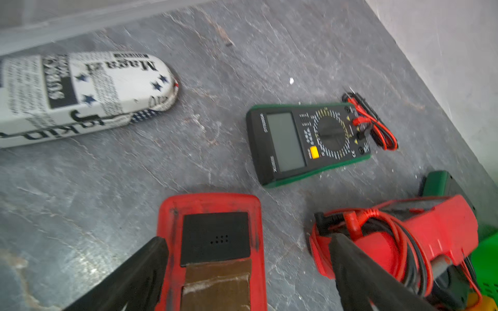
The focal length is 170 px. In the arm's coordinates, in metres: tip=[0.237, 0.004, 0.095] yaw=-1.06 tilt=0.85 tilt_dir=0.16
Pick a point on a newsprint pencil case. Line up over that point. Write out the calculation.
Newsprint pencil case: at (81, 89)
Going straight down, the gripper lands at: (226, 235)
Gap right in the picture ≈ -0.116 m
Gap up in the picture ≈ 0.100 m
Picture right, in the arm's axes = (cos(yaw), sin(yaw)) = (cos(-1.06), sin(-1.06)) = (0.489, -0.872)
Picture up, in the arm's axes = (-sin(yaw), cos(yaw)) = (0.872, 0.489)
Move = gap right × picture right + gap up × picture up = -0.116 × (0.489, -0.872) + 0.100 × (0.872, 0.489) = (0.030, 0.150) m
Goal = tip + move = (0.237, 0.004) + (0.030, 0.150) = (0.267, 0.154) m
Length of the move = √(0.030² + 0.150²) = 0.153 m
Lined up before moving (within 0.02 m)? 0.153 ≥ 0.02, so no
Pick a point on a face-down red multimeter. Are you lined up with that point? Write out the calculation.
Face-down red multimeter: at (212, 204)
Going straight down, the gripper lands at: (226, 235)
Gap right in the picture ≈ -0.012 m
Gap up in the picture ≈ 0.022 m
Picture right, in the arm's axes = (cos(yaw), sin(yaw)) = (cos(-1.06), sin(-1.06)) = (0.489, -0.872)
Picture up, in the arm's axes = (-sin(yaw), cos(yaw)) = (0.872, 0.489)
Move = gap right × picture right + gap up × picture up = -0.012 × (0.489, -0.872) + 0.022 × (0.872, 0.489) = (0.013, 0.021) m
Goal = tip + move = (0.237, 0.004) + (0.013, 0.021) = (0.250, 0.025) m
Length of the move = √(0.013² + 0.021²) = 0.025 m
Lined up (within 0.02 m)? 0.025 ≥ 0.02, so no
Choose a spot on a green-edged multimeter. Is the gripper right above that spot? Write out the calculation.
Green-edged multimeter: at (309, 142)
Going straight down, the gripper lands at: (226, 235)
Gap right in the picture ≈ 0.099 m
Gap up in the picture ≈ 0.088 m
Picture right, in the arm's axes = (cos(yaw), sin(yaw)) = (cos(-1.06), sin(-1.06)) = (0.489, -0.872)
Picture up, in the arm's axes = (-sin(yaw), cos(yaw)) = (0.872, 0.489)
Move = gap right × picture right + gap up × picture up = 0.099 × (0.489, -0.872) + 0.088 × (0.872, 0.489) = (0.125, -0.043) m
Goal = tip + move = (0.237, 0.004) + (0.125, -0.043) = (0.362, -0.039) m
Length of the move = √(0.125² + (-0.043)²) = 0.132 m
Lined up (within 0.02 m)? 0.132 ≥ 0.02, so no
